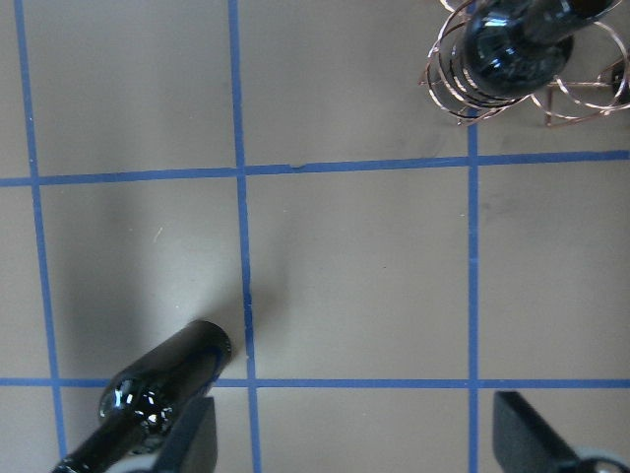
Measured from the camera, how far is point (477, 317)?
0.47 m

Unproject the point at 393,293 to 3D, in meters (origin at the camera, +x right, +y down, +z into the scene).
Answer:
(0.076, 0.062, 0.475)

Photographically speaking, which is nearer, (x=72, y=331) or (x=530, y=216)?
(x=530, y=216)

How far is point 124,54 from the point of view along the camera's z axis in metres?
0.47

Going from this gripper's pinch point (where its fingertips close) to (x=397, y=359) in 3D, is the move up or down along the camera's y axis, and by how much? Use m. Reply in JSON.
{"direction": "down", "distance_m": 0.073}

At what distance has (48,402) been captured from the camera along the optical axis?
0.52m

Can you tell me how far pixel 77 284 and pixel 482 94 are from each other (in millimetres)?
461

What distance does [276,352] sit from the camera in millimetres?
494

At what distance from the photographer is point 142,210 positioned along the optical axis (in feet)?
1.60

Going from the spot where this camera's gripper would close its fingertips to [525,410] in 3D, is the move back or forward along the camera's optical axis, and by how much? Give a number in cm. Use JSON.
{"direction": "back", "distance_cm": 3.0}

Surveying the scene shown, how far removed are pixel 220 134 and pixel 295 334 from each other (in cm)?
22.6

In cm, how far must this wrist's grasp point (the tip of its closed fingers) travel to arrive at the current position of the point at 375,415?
36.2

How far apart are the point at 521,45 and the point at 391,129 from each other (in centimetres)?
15.7

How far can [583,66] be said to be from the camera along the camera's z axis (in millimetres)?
432

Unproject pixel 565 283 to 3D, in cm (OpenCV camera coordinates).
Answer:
(24.7, 5.0, 45.9)

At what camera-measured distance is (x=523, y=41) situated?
0.31 m

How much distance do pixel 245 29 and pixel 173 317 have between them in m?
0.31

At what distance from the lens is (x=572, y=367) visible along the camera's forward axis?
467mm

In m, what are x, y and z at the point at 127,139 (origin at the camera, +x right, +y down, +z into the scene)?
(-0.205, -0.100, 0.481)

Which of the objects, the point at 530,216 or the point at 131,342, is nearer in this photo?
the point at 530,216

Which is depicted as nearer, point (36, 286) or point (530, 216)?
point (530, 216)

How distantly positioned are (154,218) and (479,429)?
1.360ft

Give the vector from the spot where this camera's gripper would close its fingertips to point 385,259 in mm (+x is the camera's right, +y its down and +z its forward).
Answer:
(56, -33, 312)

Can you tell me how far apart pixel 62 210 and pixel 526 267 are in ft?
1.63

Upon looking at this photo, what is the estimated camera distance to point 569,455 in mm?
110
